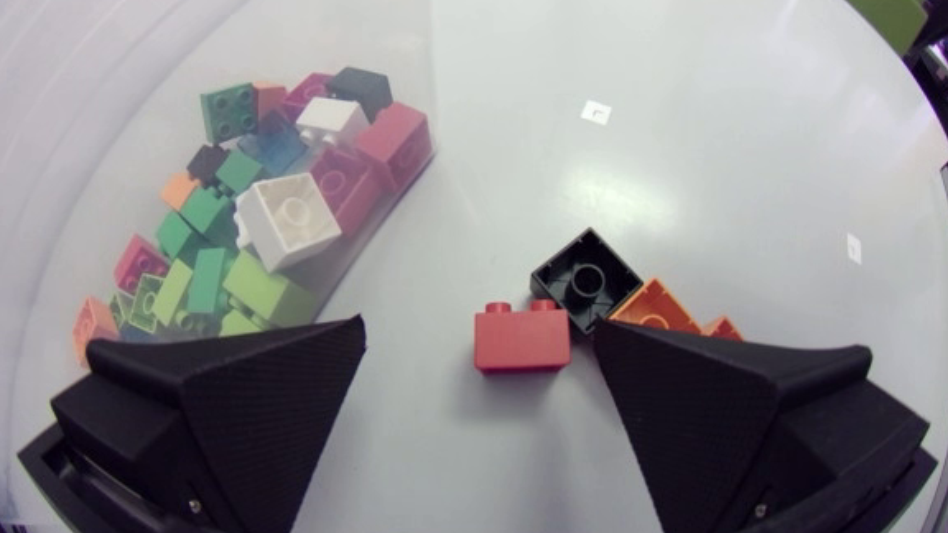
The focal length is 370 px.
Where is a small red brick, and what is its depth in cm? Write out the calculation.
Pixel: (520, 336)
Endpoints: (475, 338), (568, 333)
Apparent size = √((568 − 475)² + (338 − 333)²) = 93 px
Real size ≈ 3.1 cm
Distance from the camera = focal length × real size ÷ apparent size = 370 × 3.1 ÷ 93 = 12.3 cm
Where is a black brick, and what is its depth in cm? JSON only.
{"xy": [588, 275], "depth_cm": 13.7}
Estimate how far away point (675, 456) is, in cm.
6.0
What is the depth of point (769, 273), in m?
0.147
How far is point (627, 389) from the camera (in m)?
0.083
